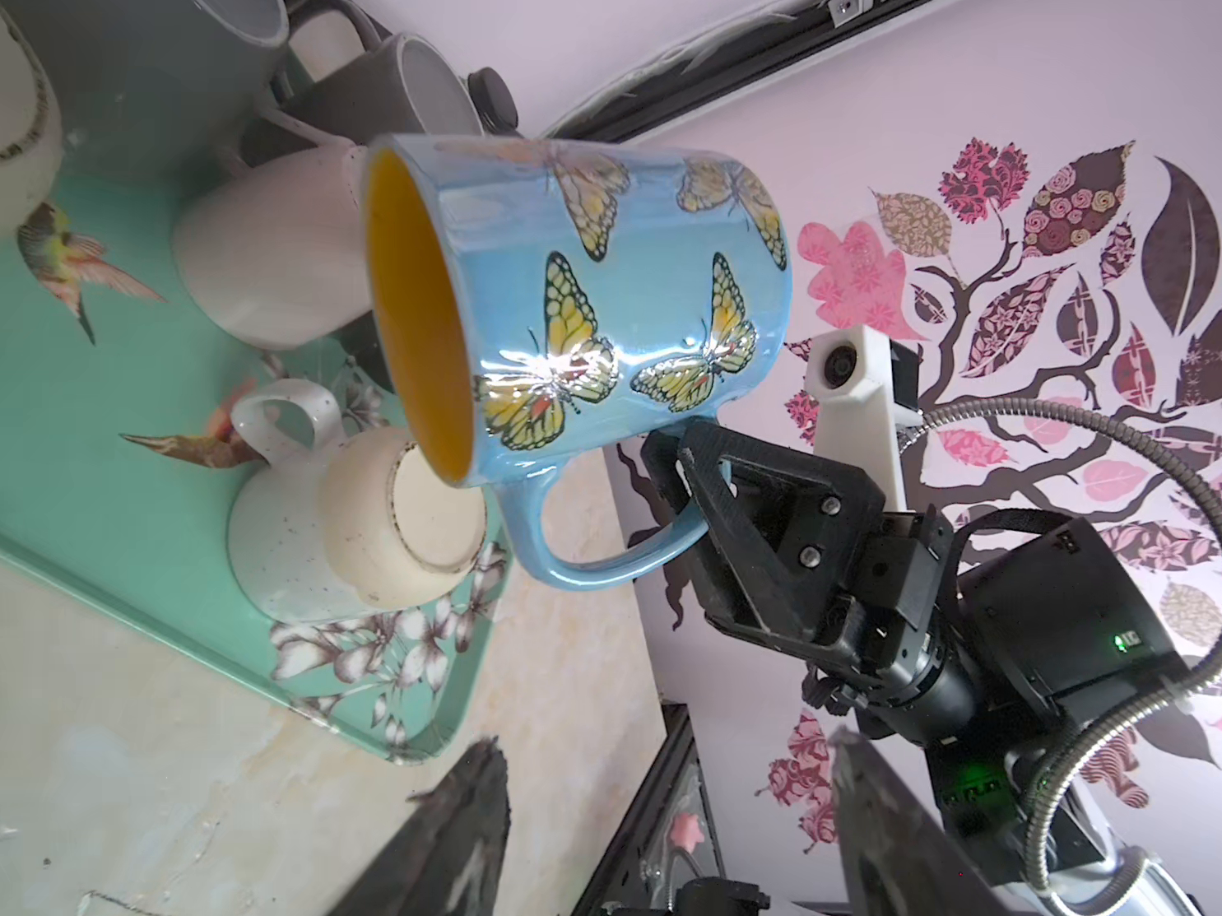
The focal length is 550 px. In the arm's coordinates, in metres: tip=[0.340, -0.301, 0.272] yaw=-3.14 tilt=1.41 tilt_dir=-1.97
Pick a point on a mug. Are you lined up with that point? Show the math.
Mug: at (581, 280)
Spot straight below the gripper: (659, 775)
Offset right in the picture ≈ -0.030 m
Offset up in the picture ≈ 0.099 m
Picture right, in the arm's axes = (cos(yaw), sin(yaw)) = (cos(-3.14), sin(-3.14)) = (-1.000, -0.002)
Picture up, in the arm's axes = (-sin(yaw), cos(yaw)) = (0.002, -1.000)
Move = offset right · picture right + offset up · picture up = -0.030 · (-1.000, -0.002) + 0.099 · (0.002, -1.000) = (0.030, -0.099) m
Target = tip + move = (0.340, -0.301) + (0.030, -0.099) = (0.370, -0.400) m
Distance to move = √(0.030² + (-0.099)²) = 0.103 m
Lined up (within 0.02 m)? 0.103 ≥ 0.02, so no
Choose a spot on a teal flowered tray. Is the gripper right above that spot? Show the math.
Teal flowered tray: at (21, 424)
Spot straight below the gripper: (659, 775)
Offset right in the picture ≈ -0.046 m
Offset up in the picture ≈ 0.125 m
Picture right, in the arm's axes = (cos(yaw), sin(yaw)) = (cos(-3.14), sin(-3.14)) = (-1.000, -0.002)
Picture up, in the arm's axes = (-sin(yaw), cos(yaw)) = (0.002, -1.000)
Move = offset right · picture right + offset up · picture up = -0.046 · (-1.000, -0.002) + 0.125 · (0.002, -1.000) = (0.046, -0.125) m
Target = tip + move = (0.340, -0.301) + (0.046, -0.125) = (0.386, -0.426) m
Distance to move = √(0.046² + (-0.125)²) = 0.133 m
Lined up (within 0.02 m)? 0.133 ≥ 0.02, so no
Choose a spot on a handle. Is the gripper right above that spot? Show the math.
Handle: at (267, 441)
Spot straight below the gripper: (659, 775)
Offset right in the picture ≈ 0.026 m, after correcting for the viewing angle (in raw pixels, the point is left of the landing spot)
Offset up in the picture ≈ 0.168 m
Picture right, in the arm's axes = (cos(yaw), sin(yaw)) = (cos(-3.14), sin(-3.14)) = (-1.000, -0.002)
Picture up, in the arm's axes = (-sin(yaw), cos(yaw)) = (0.002, -1.000)
Move = offset right · picture right + offset up · picture up = 0.026 · (-1.000, -0.002) + 0.168 · (0.002, -1.000) = (-0.026, -0.168) m
Target = tip + move = (0.340, -0.301) + (-0.026, -0.168) = (0.314, -0.469) m
Distance to move = √((-0.026)² + (-0.168)²) = 0.170 m
Lined up (within 0.02 m)? 0.170 ≥ 0.02, so no
